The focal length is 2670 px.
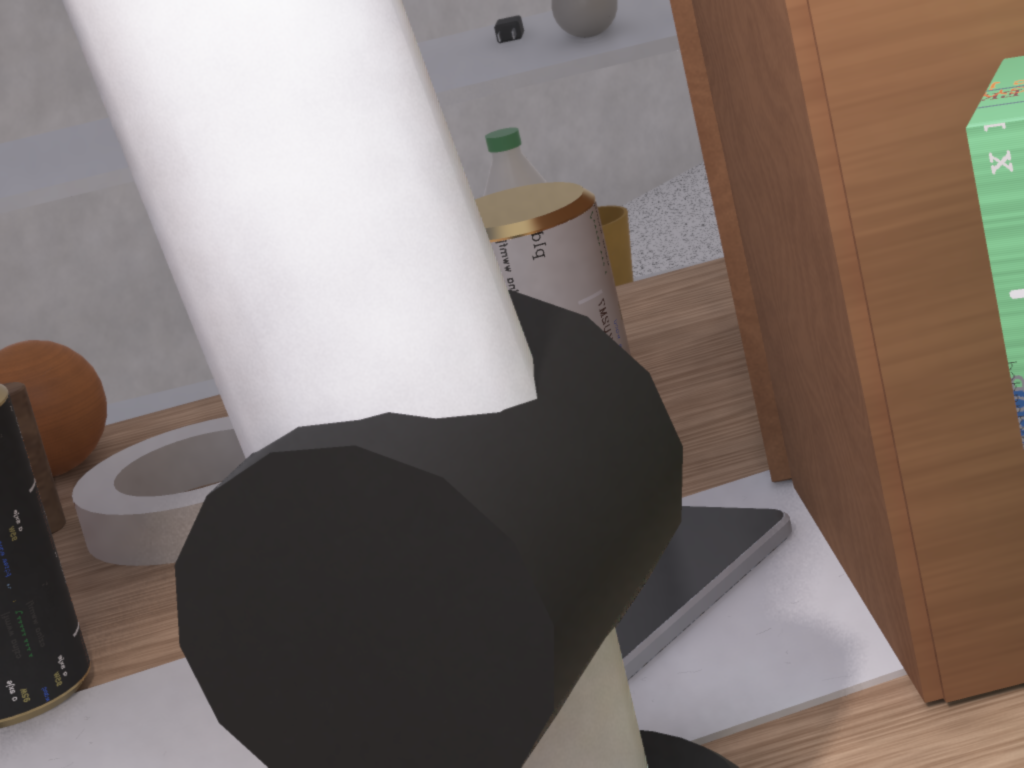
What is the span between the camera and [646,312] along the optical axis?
1.323 metres

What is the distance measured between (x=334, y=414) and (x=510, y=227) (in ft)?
1.269

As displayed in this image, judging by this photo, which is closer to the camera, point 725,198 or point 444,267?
point 444,267

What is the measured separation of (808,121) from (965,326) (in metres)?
0.080

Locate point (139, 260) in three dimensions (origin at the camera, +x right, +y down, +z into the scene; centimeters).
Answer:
(-57.3, -19.0, 410.8)

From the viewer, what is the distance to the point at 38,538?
1.000 m

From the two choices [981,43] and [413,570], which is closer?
[413,570]

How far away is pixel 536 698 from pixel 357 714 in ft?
0.166

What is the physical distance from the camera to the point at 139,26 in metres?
0.655

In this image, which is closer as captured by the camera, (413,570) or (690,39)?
(413,570)

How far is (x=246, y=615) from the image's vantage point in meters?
0.688

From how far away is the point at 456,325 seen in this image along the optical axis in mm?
682

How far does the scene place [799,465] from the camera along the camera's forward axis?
3.333 feet

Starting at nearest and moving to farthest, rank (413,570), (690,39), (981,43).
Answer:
(413,570) < (981,43) < (690,39)

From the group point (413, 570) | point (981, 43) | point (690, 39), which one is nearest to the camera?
point (413, 570)

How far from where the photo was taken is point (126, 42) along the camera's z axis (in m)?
0.660

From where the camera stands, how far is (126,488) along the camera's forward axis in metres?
1.199

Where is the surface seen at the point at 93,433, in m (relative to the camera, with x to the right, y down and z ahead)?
(-0.200, 0.024, 1.274)

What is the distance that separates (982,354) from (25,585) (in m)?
0.380

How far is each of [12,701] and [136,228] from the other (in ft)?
10.329

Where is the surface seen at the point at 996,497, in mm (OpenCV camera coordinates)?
(150, 35, 829)

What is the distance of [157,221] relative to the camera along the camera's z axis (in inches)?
27.14
